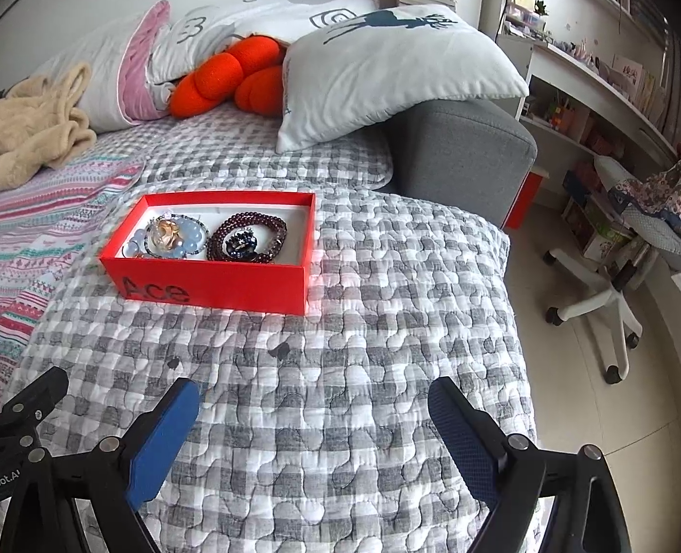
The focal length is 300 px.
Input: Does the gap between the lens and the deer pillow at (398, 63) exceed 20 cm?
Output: yes
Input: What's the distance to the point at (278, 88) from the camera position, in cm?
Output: 52.9 cm
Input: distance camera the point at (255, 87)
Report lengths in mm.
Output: 561 mm
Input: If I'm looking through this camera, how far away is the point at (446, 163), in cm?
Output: 37.9 cm
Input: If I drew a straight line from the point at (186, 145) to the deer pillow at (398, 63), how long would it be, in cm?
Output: 41.5 cm
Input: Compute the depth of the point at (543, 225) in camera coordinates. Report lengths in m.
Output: 1.185 m
